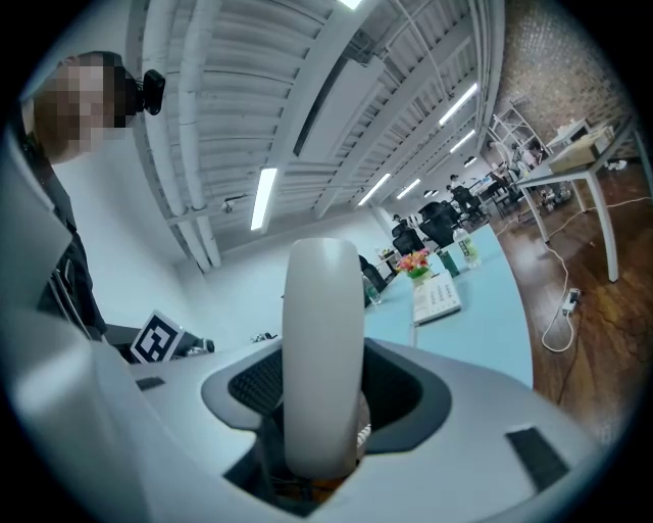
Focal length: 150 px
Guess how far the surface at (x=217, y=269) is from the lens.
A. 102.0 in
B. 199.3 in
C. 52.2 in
A. 102.0 in
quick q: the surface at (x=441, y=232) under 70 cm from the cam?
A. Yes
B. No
B. No
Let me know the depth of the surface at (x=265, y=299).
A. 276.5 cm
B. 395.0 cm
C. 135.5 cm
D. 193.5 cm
A. 276.5 cm
